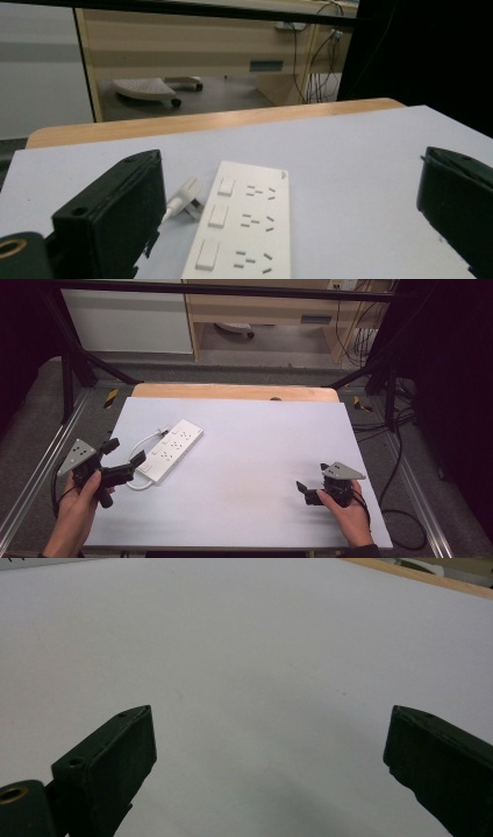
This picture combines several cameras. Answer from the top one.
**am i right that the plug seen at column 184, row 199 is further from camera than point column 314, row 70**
No

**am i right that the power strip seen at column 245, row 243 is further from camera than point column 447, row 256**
No

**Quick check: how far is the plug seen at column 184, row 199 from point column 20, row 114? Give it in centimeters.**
Somewhere around 134.8 cm.

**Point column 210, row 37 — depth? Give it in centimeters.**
146.6 cm from the camera.

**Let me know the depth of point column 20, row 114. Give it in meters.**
Point column 20, row 114 sits about 1.267 m away.

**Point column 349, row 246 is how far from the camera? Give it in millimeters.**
The camera is 291 mm from point column 349, row 246.

